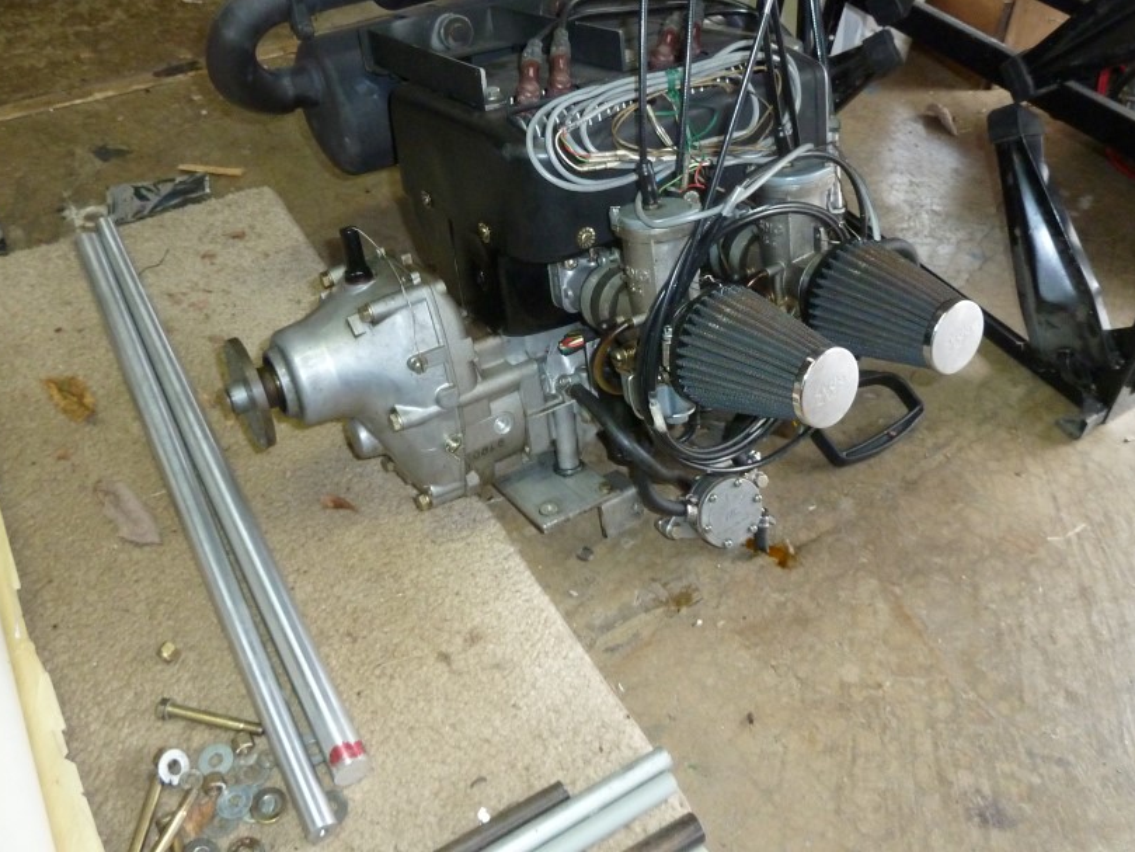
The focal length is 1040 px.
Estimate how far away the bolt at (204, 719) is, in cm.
73.3
